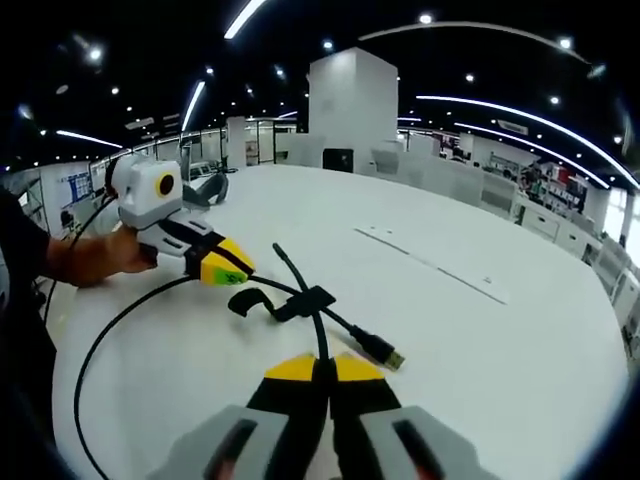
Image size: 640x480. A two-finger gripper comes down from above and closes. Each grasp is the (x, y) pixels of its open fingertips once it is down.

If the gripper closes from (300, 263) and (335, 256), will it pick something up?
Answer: No

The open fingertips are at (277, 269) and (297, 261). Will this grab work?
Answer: Yes

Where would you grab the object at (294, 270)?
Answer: [[277, 268], [297, 262]]

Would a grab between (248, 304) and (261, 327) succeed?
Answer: Yes

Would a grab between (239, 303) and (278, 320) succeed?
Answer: Yes

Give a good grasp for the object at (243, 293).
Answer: [[223, 316], [285, 313]]

